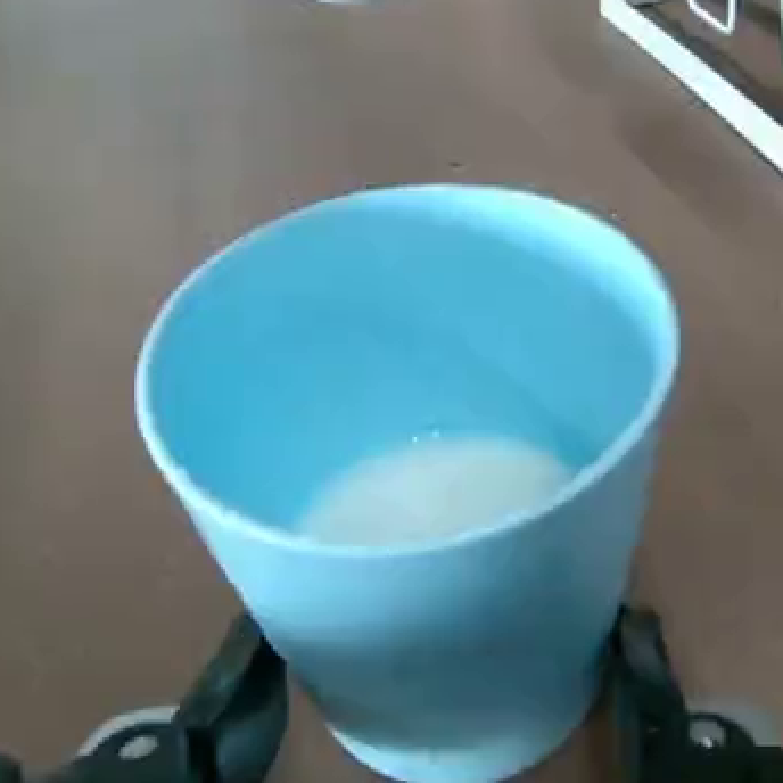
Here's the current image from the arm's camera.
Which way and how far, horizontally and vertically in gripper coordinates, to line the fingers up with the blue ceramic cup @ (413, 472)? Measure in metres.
left: 0.008 metres; up: 0.027 metres
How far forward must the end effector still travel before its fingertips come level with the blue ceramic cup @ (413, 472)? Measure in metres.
0.011 metres
